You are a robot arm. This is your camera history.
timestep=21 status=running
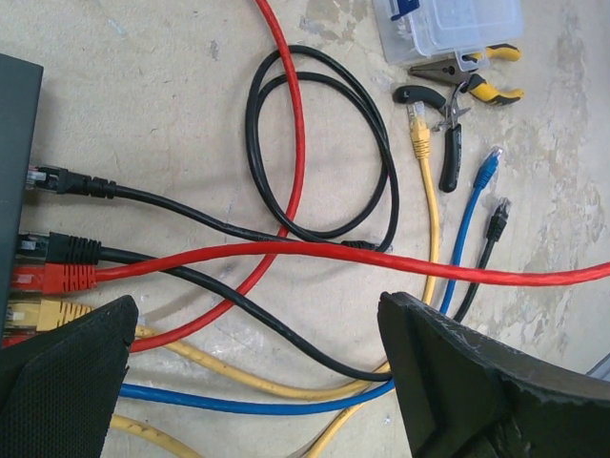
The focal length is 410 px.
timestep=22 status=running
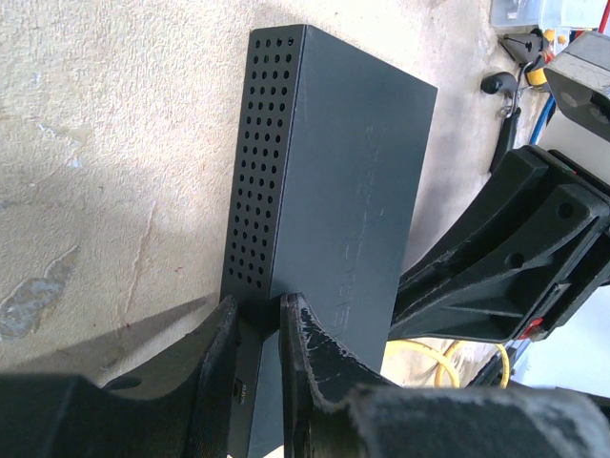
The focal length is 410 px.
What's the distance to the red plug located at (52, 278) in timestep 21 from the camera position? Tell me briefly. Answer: Somewhere near 0.170 m.
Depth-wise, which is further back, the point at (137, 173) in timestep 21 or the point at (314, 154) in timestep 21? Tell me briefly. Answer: It would be the point at (314, 154) in timestep 21.
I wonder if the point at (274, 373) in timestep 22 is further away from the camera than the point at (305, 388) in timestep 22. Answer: Yes.
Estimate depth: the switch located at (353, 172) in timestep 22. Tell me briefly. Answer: About 0.161 m from the camera.
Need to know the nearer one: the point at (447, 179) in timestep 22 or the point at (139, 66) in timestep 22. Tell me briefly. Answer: That would be the point at (139, 66) in timestep 22.
